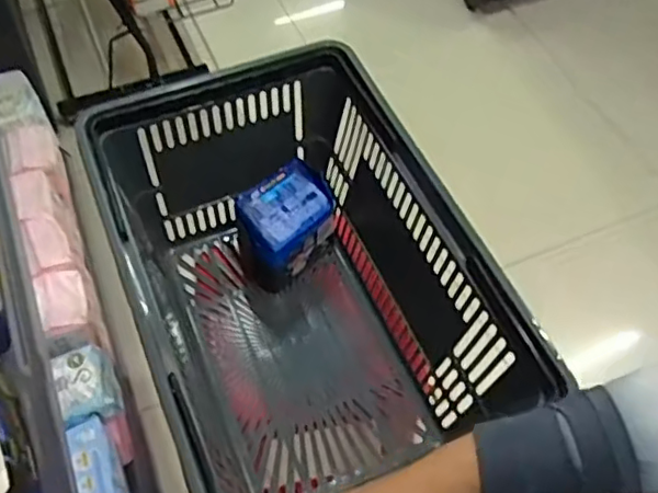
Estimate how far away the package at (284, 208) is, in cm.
79.9
